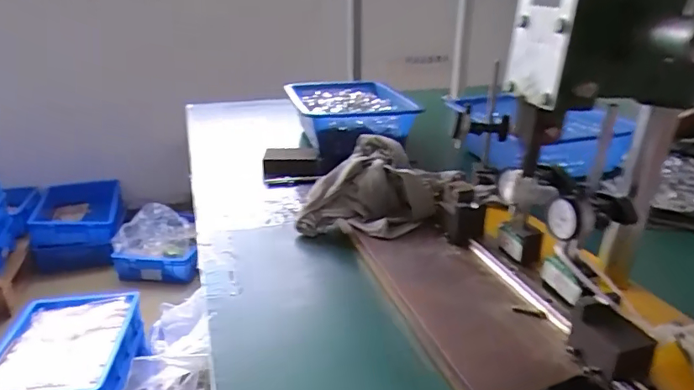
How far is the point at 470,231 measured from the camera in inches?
23.88

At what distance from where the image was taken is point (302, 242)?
668 mm

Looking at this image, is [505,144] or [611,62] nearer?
[611,62]

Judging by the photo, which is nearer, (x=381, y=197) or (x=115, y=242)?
(x=381, y=197)

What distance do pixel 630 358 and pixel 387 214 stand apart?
1.066 ft

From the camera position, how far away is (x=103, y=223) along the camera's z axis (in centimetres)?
217.3

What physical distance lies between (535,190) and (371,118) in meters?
0.488

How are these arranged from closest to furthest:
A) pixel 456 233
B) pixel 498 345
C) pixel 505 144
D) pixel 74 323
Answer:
pixel 498 345, pixel 456 233, pixel 505 144, pixel 74 323

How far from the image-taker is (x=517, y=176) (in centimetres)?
45.7

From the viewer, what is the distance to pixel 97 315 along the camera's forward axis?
1445mm

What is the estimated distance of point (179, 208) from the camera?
2.396 metres

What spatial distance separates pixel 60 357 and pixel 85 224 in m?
0.987

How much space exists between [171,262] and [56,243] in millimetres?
620

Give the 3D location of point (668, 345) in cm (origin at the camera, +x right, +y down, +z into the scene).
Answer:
(25.2, 11.8, 39.5)

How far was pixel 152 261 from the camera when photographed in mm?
1942

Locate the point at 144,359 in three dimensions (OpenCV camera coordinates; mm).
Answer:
(-499, 404, 1235)

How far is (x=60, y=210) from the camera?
248.4 cm

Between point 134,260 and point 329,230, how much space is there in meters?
1.516

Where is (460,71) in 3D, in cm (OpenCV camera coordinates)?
(32.4, -35.3, 143.1)

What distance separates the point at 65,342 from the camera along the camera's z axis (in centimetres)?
133.8

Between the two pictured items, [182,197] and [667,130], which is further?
[182,197]

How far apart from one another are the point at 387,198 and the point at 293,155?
31.5 centimetres

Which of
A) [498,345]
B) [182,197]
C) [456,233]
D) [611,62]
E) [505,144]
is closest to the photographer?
[611,62]
